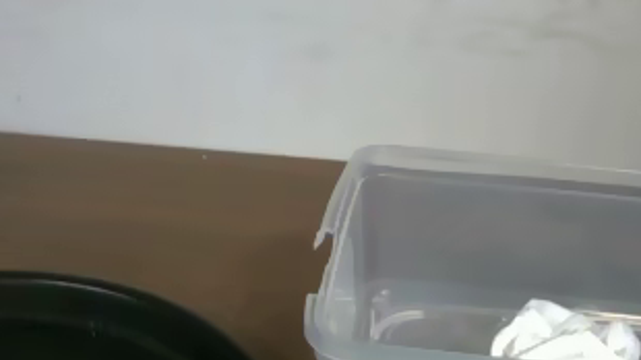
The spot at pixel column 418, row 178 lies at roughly 37.2 centimetres from the camera.
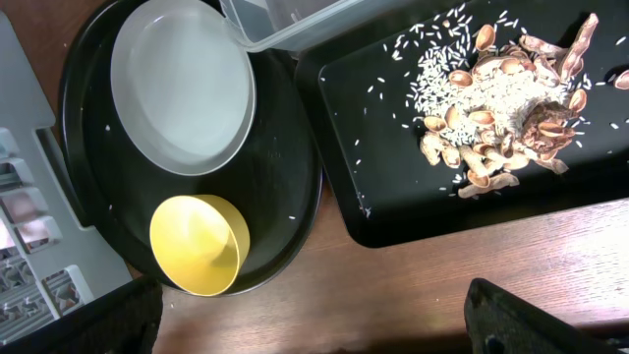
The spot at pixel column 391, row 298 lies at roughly 34.9 centimetres from the camera.
